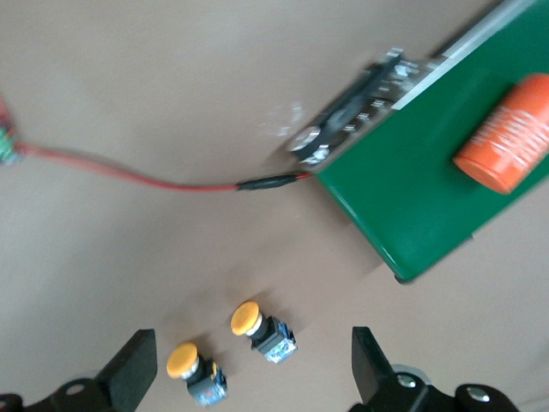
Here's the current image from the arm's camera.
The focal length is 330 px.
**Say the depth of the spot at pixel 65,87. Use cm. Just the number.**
27.3

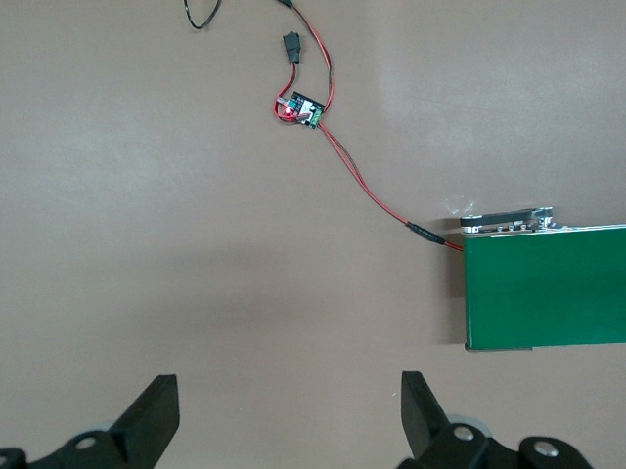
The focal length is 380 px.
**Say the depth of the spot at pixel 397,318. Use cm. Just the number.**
56.9

